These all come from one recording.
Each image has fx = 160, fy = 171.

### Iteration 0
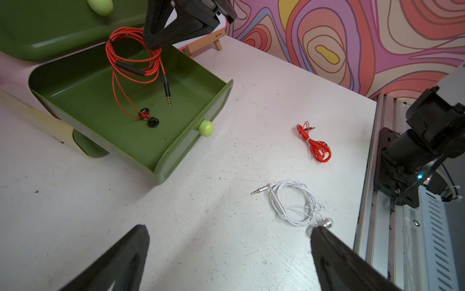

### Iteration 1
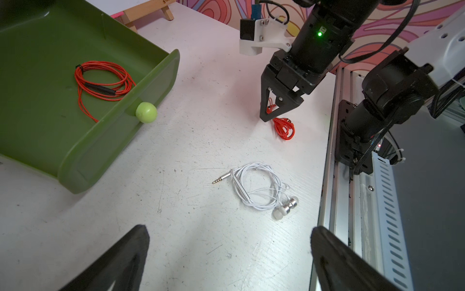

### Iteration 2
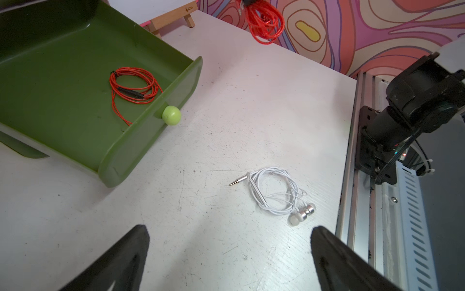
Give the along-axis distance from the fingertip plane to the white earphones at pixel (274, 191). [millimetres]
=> 132
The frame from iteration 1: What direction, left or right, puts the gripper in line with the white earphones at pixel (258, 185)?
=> right
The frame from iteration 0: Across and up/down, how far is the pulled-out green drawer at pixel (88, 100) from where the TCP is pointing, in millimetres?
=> left: 202; up: 34
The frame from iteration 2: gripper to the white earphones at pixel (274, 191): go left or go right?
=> right
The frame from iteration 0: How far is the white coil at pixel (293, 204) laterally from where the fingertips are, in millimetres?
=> right: 99
